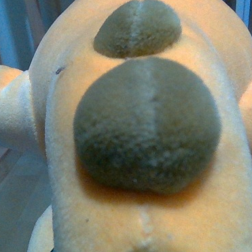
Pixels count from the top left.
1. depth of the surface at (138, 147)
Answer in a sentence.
The surface at (138, 147) has a depth from the camera of 47 millimeters.
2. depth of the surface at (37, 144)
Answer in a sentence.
The surface at (37, 144) has a depth from the camera of 109 millimeters.
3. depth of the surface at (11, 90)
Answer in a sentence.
The surface at (11, 90) has a depth from the camera of 113 millimeters.
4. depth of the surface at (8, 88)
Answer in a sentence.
The surface at (8, 88) has a depth from the camera of 115 millimeters.
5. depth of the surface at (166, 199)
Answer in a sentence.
The surface at (166, 199) has a depth from the camera of 52 millimeters.
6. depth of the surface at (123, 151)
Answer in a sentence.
The surface at (123, 151) has a depth from the camera of 48 millimeters.
